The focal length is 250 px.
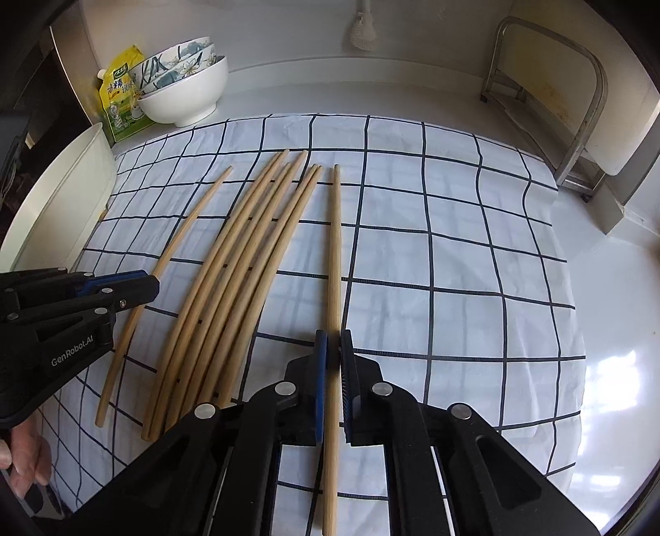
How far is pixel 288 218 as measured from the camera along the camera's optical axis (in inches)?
6.40

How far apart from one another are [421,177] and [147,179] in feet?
0.902

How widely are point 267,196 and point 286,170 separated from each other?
0.031m

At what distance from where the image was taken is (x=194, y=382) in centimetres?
11.6

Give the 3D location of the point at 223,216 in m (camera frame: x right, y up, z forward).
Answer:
(-0.080, 0.048, 0.172)

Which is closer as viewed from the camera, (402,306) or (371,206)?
(402,306)

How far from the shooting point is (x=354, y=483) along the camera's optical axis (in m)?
0.095

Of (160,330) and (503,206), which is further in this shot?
(503,206)

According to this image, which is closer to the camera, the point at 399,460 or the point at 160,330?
the point at 399,460

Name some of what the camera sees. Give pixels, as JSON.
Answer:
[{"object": "white counter", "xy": [619, 330]}]

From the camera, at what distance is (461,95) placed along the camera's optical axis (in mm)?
274

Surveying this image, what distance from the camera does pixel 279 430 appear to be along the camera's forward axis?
63mm

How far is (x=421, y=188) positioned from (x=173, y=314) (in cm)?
19.6

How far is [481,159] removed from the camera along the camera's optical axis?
159 millimetres

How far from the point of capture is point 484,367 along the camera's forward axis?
11.4cm

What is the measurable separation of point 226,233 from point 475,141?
0.210 m

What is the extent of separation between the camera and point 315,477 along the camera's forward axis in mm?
98

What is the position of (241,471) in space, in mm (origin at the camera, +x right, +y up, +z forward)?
(-20, -43, 43)
